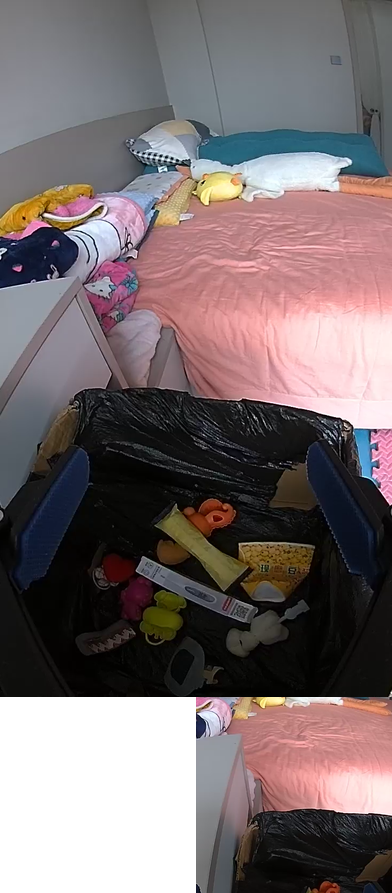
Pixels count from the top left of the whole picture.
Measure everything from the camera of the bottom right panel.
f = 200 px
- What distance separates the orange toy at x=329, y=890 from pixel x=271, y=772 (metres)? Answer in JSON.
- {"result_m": 0.497}
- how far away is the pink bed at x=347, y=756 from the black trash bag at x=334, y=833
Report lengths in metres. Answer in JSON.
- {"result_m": 0.610}
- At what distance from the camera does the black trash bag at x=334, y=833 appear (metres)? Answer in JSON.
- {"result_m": 0.330}
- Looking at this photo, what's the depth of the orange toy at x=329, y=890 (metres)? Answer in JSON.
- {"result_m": 0.402}
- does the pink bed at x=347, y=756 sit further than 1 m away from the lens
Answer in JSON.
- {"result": false}
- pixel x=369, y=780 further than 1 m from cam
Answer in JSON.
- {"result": false}
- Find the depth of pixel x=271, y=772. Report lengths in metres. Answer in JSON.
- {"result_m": 0.765}
